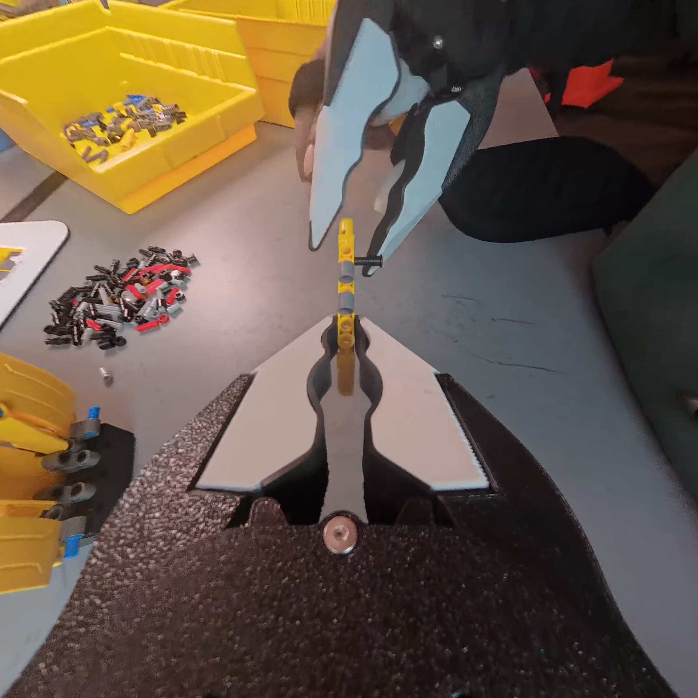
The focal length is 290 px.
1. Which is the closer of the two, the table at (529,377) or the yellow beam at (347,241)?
the yellow beam
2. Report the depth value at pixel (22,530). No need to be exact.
around 4 inches
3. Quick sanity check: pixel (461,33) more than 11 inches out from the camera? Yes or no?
no
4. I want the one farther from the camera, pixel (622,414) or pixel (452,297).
pixel (452,297)
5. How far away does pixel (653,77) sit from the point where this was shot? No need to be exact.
around 78 inches
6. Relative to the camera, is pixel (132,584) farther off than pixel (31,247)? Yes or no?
no
